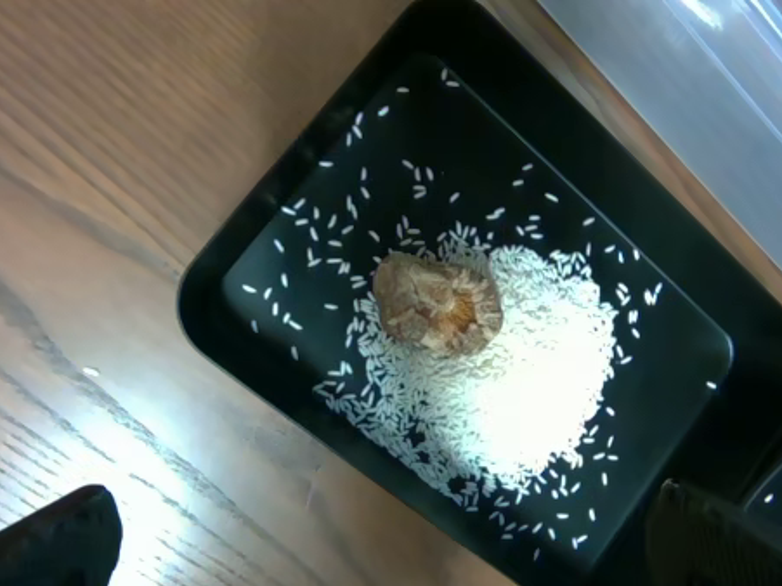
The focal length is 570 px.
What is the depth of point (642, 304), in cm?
30.5
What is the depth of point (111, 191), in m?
0.248
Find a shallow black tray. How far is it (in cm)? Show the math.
Position in the image: (498, 122)
Edge pixels: (297, 144), (728, 496)
Size in pixels = sqrt((728 - 297)^2 + (496 - 144)^2) = 556 px
True size ≈ 28.0 cm
Distance = focal length * true size / size in pixels = 570 * 28.0 / 556 = 28.7 cm
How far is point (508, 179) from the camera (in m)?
0.284
